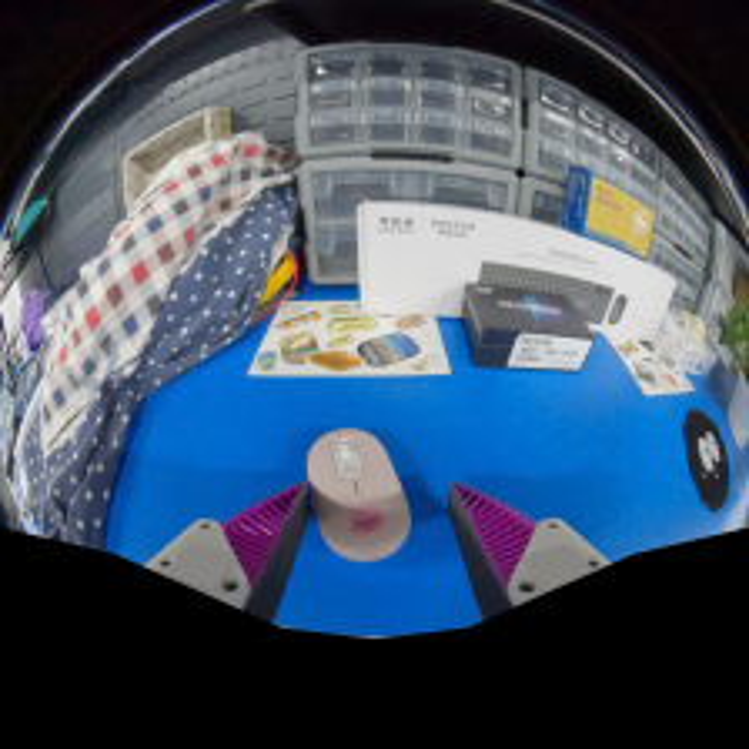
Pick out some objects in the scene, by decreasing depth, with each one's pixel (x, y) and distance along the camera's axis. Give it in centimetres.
1. sticker sheet: [305, 339], 33.6 cm
2. clear plastic drawer organizer: [332, 192], 32.0 cm
3. white keyboard box: [416, 259], 31.5 cm
4. clear plastic drawer organizer: [543, 202], 29.4 cm
5. black box: [503, 326], 26.7 cm

